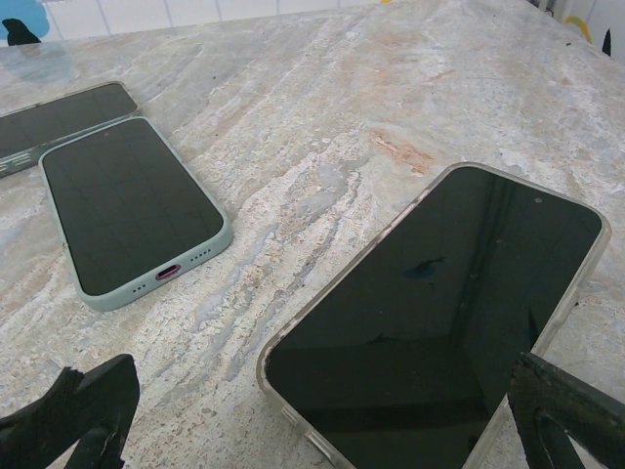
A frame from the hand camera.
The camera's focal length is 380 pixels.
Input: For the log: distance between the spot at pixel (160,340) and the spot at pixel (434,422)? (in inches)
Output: Straight line: 4.3 inches.
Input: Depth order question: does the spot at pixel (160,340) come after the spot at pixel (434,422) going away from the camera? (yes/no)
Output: Yes
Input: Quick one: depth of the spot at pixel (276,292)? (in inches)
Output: It's about 6.6 inches away.
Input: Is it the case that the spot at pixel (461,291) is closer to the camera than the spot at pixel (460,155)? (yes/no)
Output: Yes
